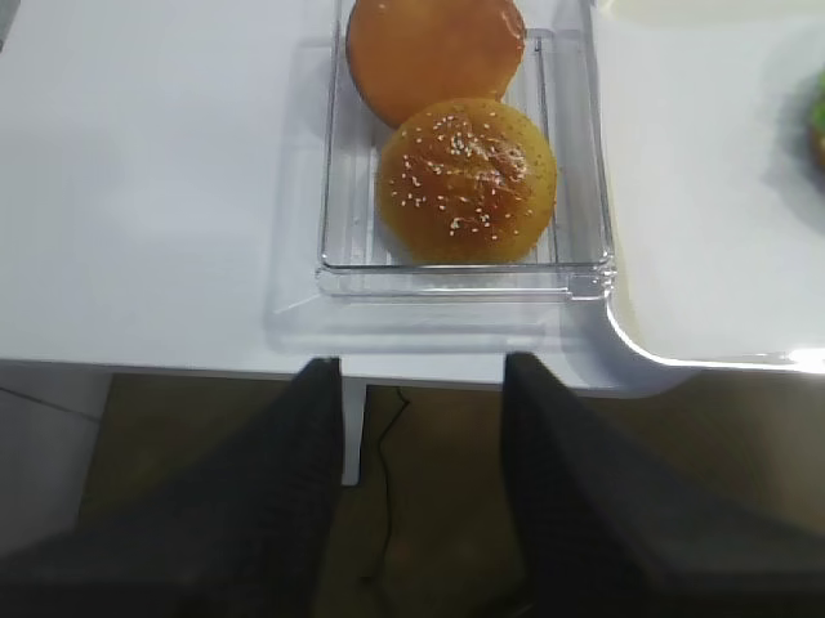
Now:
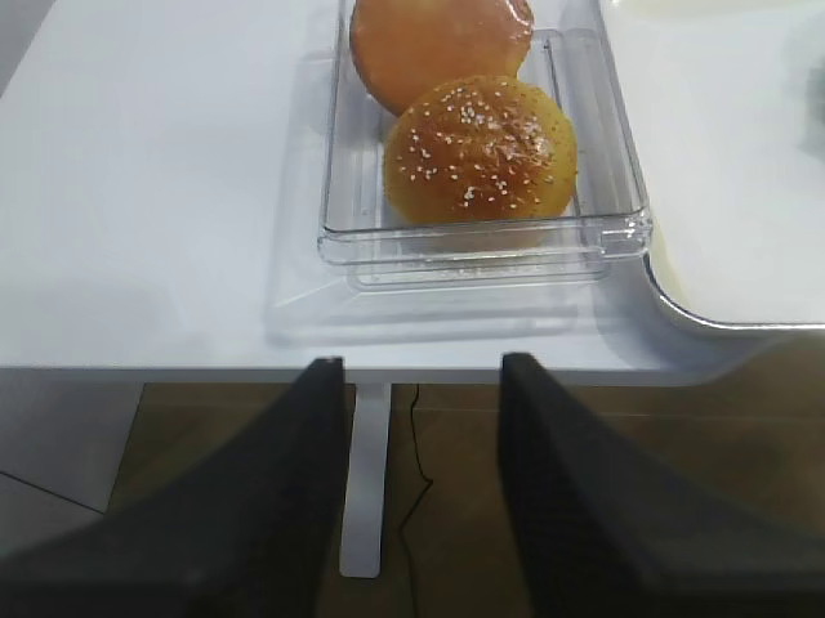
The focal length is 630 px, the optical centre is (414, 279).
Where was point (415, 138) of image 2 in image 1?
[407, 165]
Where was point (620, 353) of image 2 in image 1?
[580, 371]
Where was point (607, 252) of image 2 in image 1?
[574, 294]
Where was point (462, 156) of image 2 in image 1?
[450, 188]
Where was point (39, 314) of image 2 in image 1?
[54, 308]
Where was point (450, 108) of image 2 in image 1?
[441, 138]
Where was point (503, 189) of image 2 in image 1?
[486, 222]
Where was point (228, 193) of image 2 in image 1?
[227, 192]
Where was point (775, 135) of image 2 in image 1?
[742, 164]
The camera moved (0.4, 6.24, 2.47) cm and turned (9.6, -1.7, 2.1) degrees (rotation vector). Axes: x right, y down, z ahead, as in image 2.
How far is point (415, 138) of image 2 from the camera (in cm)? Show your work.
Match in image 1: (407, 165)
Lens distortion: small
With the camera's turn undone = (407, 165) rotated by (-9.6, 1.7, -2.1) degrees = (424, 272)
Shift in y = 272 - 138 = 134 px
Pixels from centre = 272 - 279 = -7 px
Depth = (focal length * move down - pixels from centre * move ahead) / shift = (630 * 6.24 - (-7) * 2.47) / 134 = (3931.2 - (-17.29)) / 134 = 3948.49 / 134 = 29.5 cm
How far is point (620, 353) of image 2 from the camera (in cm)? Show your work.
Match in image 1: (580, 371)
Lens distortion: small
With the camera's turn undone = (580, 371) rotated by (-9.6, 1.7, -2.1) degrees = (613, 477)
Shift in y = 477 - 353 = 124 px
Pixels from centre = 477 - 279 = 198 px
Depth = (focal length * move down - pixels from centre * move ahead) / shift = (630 * 6.24 - 198 * 2.47) / 124 = (3931.2 - 489.06) / 124 = 3442.14 / 124 = 27.8 cm
